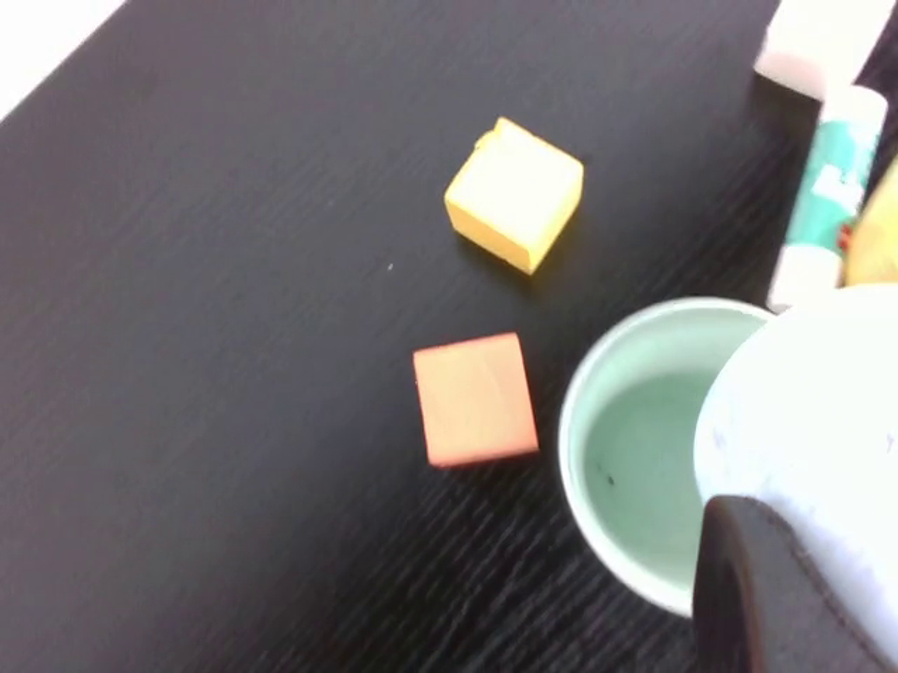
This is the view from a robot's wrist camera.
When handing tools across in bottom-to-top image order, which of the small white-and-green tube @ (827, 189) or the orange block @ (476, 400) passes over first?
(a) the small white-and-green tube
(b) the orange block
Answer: (b) the orange block
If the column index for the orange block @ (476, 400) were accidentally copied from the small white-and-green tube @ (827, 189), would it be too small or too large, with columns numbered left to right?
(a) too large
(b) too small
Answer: (a) too large
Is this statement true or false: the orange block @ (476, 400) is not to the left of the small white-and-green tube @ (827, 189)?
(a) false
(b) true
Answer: (a) false
